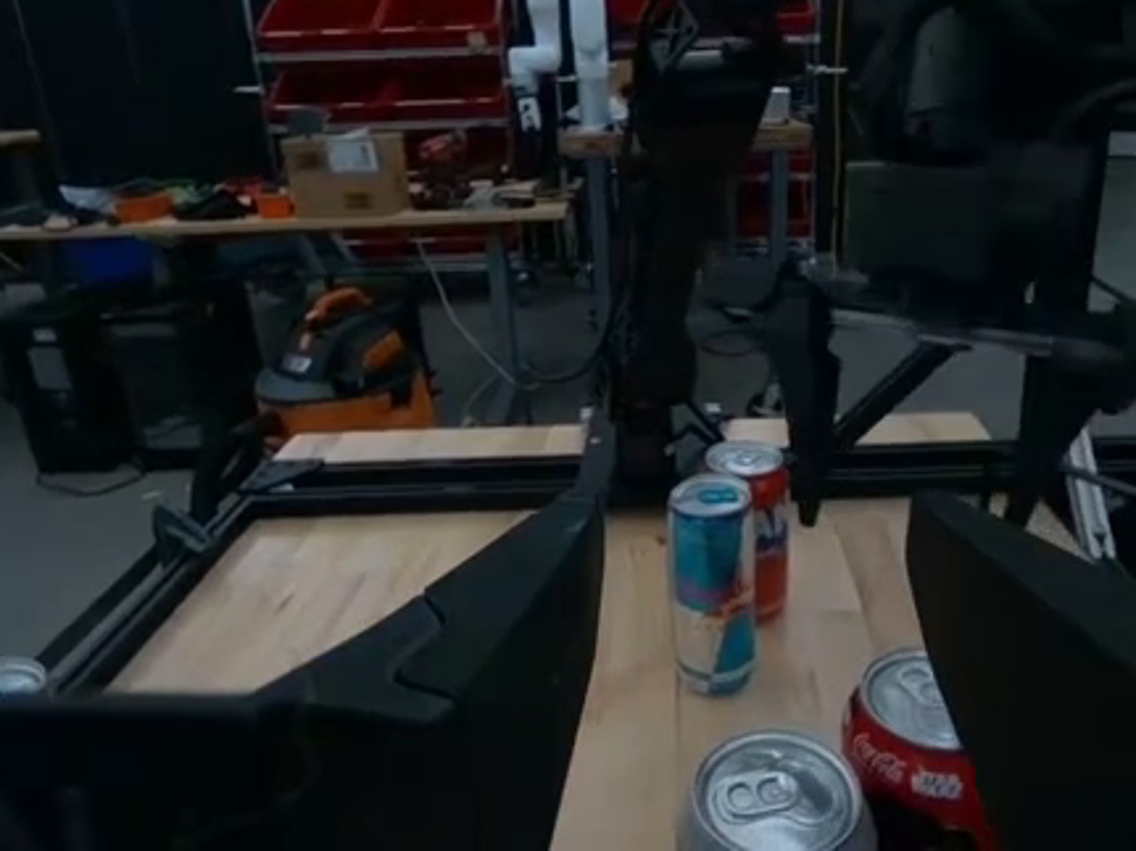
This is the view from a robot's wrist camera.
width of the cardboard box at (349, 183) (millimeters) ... 243
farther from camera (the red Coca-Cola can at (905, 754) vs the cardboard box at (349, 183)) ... cardboard box
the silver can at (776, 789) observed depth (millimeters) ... 280
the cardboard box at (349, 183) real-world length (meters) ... 0.356
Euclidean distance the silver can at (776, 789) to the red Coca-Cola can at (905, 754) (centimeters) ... 5.9
